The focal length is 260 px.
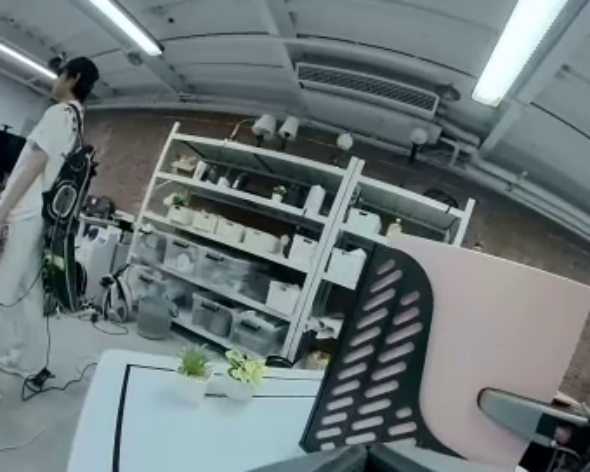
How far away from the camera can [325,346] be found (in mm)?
2261

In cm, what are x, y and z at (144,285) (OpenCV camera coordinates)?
(-160.9, 44.2, 272.2)

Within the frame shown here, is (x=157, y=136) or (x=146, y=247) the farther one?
(x=157, y=136)

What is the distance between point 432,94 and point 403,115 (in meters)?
0.360

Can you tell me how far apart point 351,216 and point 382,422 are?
2034mm

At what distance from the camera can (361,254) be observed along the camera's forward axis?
2088 mm

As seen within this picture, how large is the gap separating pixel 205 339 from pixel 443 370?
2.749 meters

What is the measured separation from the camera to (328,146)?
123.54 inches

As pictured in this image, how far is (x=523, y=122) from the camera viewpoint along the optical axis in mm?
1870

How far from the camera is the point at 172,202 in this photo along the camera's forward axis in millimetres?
2675

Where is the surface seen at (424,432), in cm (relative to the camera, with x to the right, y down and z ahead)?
(13.1, 20.5, 19.9)

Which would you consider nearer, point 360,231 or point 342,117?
point 360,231

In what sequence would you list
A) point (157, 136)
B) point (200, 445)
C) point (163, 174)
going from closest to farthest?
point (200, 445) < point (163, 174) < point (157, 136)

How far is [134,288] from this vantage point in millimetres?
2722

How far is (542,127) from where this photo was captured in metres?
1.755

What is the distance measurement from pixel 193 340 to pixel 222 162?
208.7cm

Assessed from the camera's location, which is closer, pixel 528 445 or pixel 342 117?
pixel 528 445

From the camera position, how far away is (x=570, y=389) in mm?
1662

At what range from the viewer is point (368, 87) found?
2.307 metres

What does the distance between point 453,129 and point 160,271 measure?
127.71 inches

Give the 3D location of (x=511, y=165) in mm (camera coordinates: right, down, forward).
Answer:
(2357, -980, 2446)

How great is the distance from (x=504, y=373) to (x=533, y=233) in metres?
3.208

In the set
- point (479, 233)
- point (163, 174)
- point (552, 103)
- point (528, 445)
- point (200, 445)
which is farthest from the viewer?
point (163, 174)
